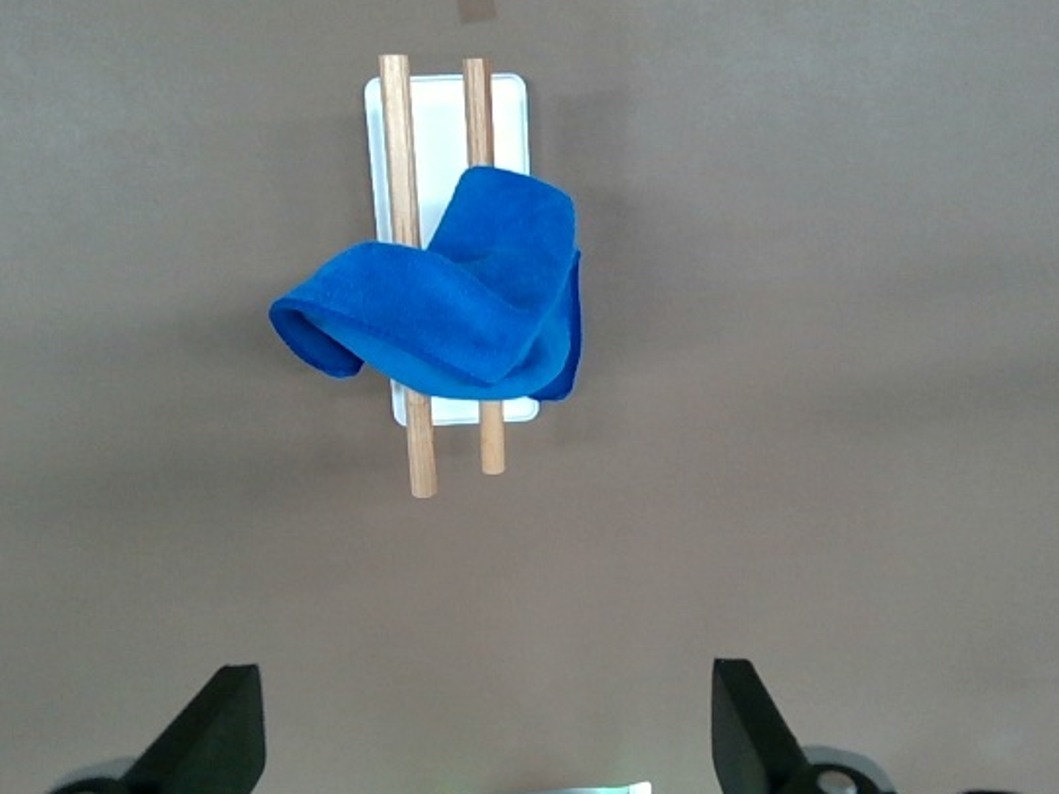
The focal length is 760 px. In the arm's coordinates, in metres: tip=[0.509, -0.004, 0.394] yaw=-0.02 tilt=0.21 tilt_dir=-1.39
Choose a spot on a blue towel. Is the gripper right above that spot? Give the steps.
Blue towel: at (469, 316)
Going straight down, the gripper lands at: (497, 381)
Gap right in the image ≈ -0.012 m
Gap up in the image ≈ 0.035 m
Image right, in the arm's axes = (cos(yaw), sin(yaw)) = (cos(-0.02), sin(-0.02)) = (1.000, -0.020)
Image up, in the arm's axes = (-sin(yaw), cos(yaw)) = (0.020, 1.000)
Move = gap right × image right + gap up × image up = -0.012 × (1.000, -0.020) + 0.035 × (0.020, 1.000) = (-0.011, 0.035) m
New position = tip + move = (0.509, -0.004) + (-0.011, 0.035) = (0.498, 0.031) m
Distance to move = √((-0.011)² + 0.035²) = 0.037 m
Lined up (within 0.02 m)? 0.037 ≥ 0.02, so no
